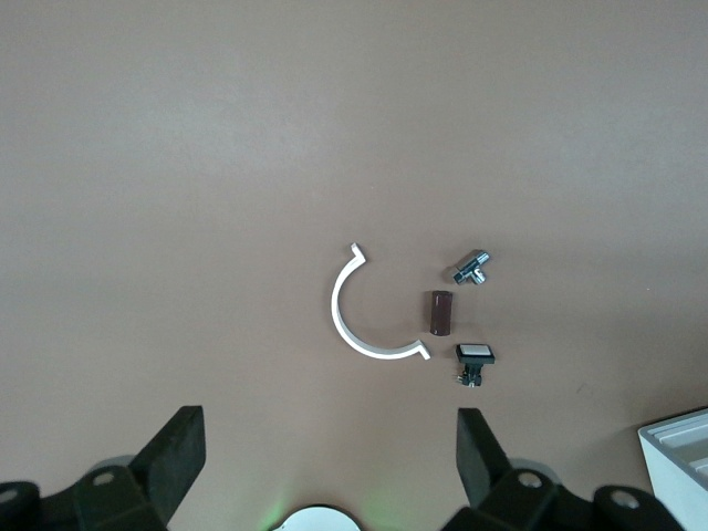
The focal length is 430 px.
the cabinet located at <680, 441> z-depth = 62.1 centimeters
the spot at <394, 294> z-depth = 63.1 centimeters
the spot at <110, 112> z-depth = 59.0 centimeters
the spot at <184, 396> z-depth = 67.5 centimeters
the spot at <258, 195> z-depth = 60.8 centimeters
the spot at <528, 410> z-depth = 66.2 centimeters
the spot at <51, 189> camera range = 61.5 centimeters
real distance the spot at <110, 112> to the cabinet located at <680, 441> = 94.2 centimeters
